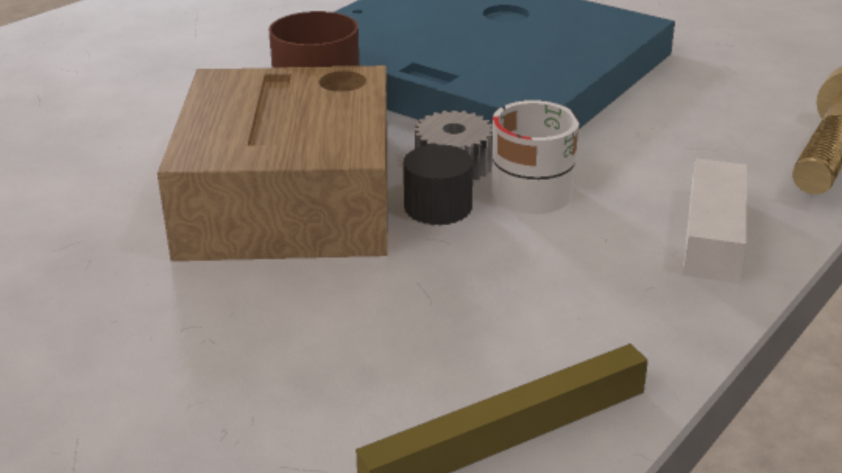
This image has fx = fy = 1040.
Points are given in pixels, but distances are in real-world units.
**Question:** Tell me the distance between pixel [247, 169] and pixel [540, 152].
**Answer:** 5.3 inches

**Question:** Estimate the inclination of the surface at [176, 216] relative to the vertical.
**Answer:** 0°

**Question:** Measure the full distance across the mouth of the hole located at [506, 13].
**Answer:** 1.2 inches

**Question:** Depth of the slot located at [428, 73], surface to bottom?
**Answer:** 0.2 inches

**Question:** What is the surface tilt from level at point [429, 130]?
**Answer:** 1°

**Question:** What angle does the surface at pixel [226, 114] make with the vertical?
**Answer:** 90°

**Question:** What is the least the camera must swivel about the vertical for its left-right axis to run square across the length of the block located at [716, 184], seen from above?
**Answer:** 16°

